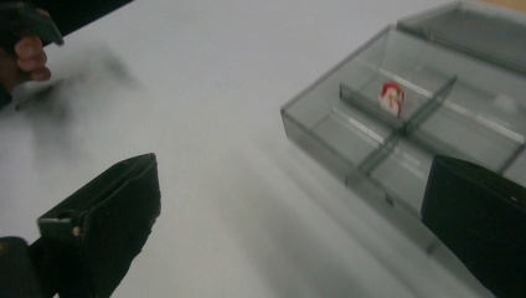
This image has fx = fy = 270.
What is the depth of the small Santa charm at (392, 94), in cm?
21.2
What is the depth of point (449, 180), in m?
0.08
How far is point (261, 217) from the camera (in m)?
0.20
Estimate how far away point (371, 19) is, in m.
0.30
